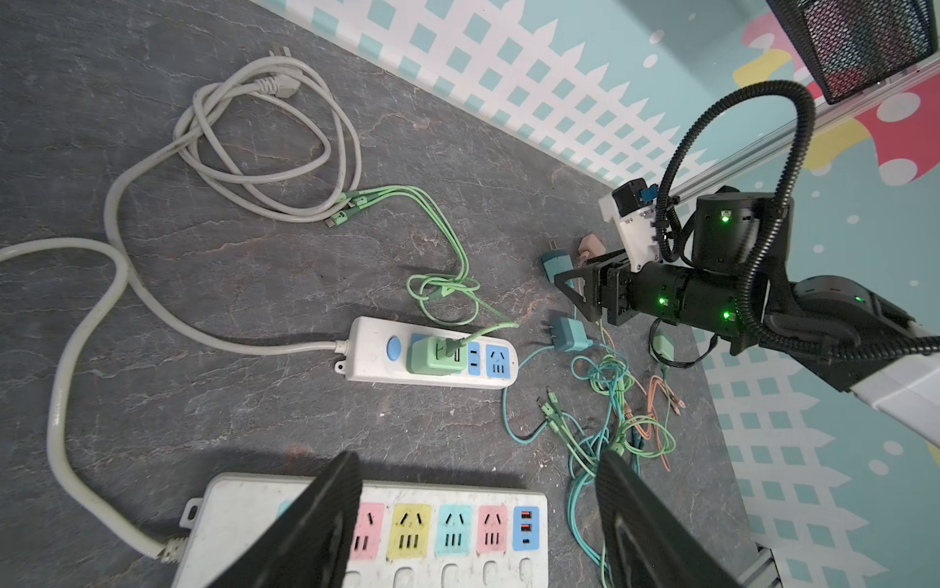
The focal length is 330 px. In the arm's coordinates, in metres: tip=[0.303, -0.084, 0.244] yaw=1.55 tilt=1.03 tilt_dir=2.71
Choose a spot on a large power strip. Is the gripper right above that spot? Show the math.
Large power strip: at (435, 535)
Going straight down, the gripper lands at: (313, 460)
Error right in the picture ≈ 0.101 m
Error up in the picture ≈ -0.054 m
Picture right, in the arm's axes = (cos(yaw), sin(yaw)) = (cos(1.55), sin(1.55)) = (0.021, 1.000)
Picture up, in the arm's axes = (-sin(yaw), cos(yaw)) = (-1.000, 0.021)
Move = error right · picture right + error up · picture up = 0.101 · (0.021, 1.000) + (-0.054) · (-1.000, 0.021) = (0.056, 0.100) m
Target = tip + move = (0.303, -0.084) + (0.056, 0.100) = (0.359, 0.016) m
Length of the move = √(0.056² + 0.100²) = 0.115 m
Lined up (within 0.02 m)? 0.115 ≥ 0.02, so no
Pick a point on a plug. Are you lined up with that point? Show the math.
Plug: at (569, 337)
Going straight down, the gripper lands at: (313, 460)
Error right in the picture ≈ 0.296 m
Error up in the picture ≈ 0.137 m
Picture right, in the arm's axes = (cos(yaw), sin(yaw)) = (cos(1.55), sin(1.55)) = (0.021, 1.000)
Picture up, in the arm's axes = (-sin(yaw), cos(yaw)) = (-1.000, 0.021)
Move = error right · picture right + error up · picture up = 0.296 · (0.021, 1.000) + 0.137 · (-1.000, 0.021) = (-0.131, 0.299) m
Target = tip + move = (0.303, -0.084) + (-0.131, 0.299) = (0.172, 0.215) m
Length of the move = √((-0.131)² + 0.299²) = 0.326 m
Lined up (within 0.02 m)? 0.326 ≥ 0.02, so no
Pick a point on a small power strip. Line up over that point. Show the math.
Small power strip: at (380, 339)
Going straight down, the gripper lands at: (313, 460)
Error right in the picture ≈ 0.034 m
Error up in the picture ≈ 0.094 m
Picture right, in the arm's axes = (cos(yaw), sin(yaw)) = (cos(1.55), sin(1.55)) = (0.021, 1.000)
Picture up, in the arm's axes = (-sin(yaw), cos(yaw)) = (-1.000, 0.021)
Move = error right · picture right + error up · picture up = 0.034 · (0.021, 1.000) + 0.094 · (-1.000, 0.021) = (-0.093, 0.036) m
Target = tip + move = (0.303, -0.084) + (-0.093, 0.036) = (0.210, -0.048) m
Length of the move = √((-0.093)² + 0.036²) = 0.100 m
Lined up already (within 0.02 m)? 0.100 ≥ 0.02, so no
